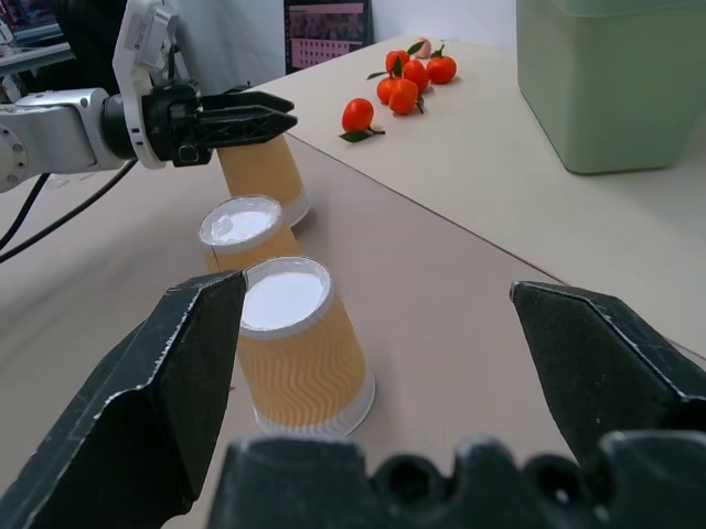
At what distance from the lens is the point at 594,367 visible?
0.237 feet

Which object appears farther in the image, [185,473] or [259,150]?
[259,150]

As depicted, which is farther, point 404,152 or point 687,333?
point 404,152

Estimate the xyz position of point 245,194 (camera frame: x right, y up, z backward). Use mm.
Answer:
(-86, 56, -367)

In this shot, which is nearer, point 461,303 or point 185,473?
point 185,473

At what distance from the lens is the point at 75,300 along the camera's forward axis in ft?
1.17

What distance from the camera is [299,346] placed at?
190 millimetres

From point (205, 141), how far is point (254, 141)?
3.6 centimetres

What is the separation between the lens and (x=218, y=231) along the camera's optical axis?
0.827 ft

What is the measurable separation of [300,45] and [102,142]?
89.6 cm

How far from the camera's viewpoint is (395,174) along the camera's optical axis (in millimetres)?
443

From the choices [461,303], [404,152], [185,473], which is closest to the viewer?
[185,473]

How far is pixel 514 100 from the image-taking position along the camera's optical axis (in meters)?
0.54

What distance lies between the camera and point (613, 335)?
0.07 metres

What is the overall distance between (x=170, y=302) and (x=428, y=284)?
25.4cm

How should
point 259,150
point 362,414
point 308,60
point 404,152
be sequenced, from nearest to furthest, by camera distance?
point 362,414, point 259,150, point 404,152, point 308,60

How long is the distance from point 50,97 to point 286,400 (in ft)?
0.98

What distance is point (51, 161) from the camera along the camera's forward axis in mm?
330

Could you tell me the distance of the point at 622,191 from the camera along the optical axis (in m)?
0.36

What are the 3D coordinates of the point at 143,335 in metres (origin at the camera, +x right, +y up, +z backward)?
(-0.030, -0.011, -0.064)

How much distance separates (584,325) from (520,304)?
0.086 feet

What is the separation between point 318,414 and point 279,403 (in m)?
0.02

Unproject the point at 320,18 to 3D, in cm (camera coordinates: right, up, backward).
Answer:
(-6.5, 56.8, -102.0)
